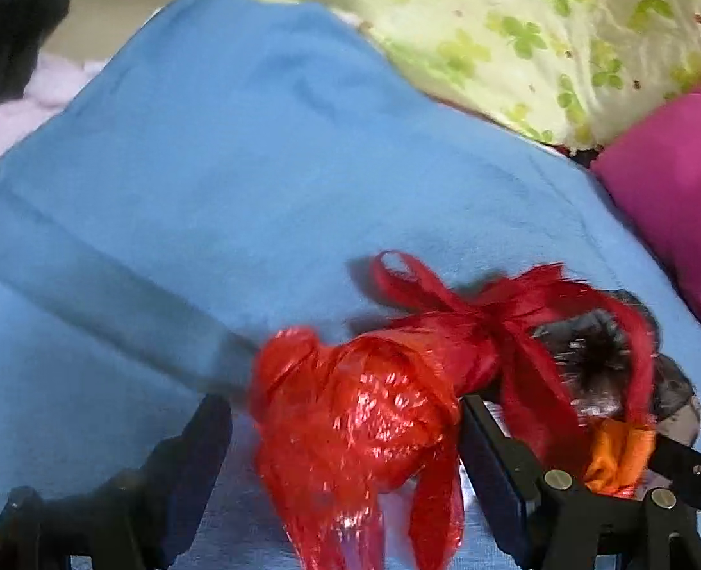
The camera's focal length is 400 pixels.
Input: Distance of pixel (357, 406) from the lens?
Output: about 10.5 cm
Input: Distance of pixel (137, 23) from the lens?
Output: about 35.4 cm
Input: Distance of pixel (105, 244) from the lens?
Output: about 17.7 cm
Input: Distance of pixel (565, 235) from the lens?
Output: about 32.7 cm
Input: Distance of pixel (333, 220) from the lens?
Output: about 24.3 cm
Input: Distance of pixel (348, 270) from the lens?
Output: about 21.8 cm
